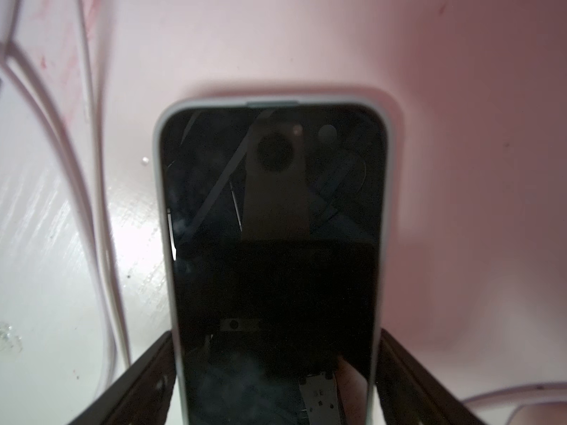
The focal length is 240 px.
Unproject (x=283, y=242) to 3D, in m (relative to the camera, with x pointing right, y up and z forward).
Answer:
(0.000, -0.010, 0.081)

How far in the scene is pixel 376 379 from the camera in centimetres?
9.0

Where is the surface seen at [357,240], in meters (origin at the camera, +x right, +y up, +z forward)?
(0.025, -0.009, 0.084)

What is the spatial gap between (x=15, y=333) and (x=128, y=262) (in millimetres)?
57

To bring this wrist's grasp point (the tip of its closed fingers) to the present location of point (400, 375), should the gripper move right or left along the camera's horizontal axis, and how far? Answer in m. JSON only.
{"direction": "right", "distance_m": 0.040}

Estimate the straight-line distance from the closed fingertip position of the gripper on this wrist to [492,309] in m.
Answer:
0.089

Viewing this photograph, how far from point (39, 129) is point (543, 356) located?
212 mm

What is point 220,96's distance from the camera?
0.255ft

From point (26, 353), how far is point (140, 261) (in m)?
0.063

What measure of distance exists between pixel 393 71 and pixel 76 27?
0.103 metres

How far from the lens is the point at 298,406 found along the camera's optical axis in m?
0.089

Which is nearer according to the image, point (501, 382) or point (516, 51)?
point (516, 51)

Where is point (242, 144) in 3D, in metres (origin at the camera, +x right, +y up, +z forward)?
(-0.013, 0.021, 0.076)

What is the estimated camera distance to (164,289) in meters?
0.091

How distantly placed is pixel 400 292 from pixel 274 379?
0.188 feet

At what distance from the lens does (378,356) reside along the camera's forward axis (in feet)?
0.293

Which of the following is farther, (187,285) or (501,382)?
(501,382)

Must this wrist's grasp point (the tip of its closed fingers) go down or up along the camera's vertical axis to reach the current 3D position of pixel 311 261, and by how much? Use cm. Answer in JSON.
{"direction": "up", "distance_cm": 3.3}

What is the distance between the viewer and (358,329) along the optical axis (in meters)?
0.086

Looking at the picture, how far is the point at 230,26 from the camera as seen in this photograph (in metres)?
0.074

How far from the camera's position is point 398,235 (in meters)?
0.092

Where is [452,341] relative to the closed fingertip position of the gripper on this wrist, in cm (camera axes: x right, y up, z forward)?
(7.4, -0.1, 0.8)

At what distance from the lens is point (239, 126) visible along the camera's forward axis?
0.075 meters

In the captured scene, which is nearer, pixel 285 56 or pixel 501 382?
pixel 285 56

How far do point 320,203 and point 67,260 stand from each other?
0.315 feet
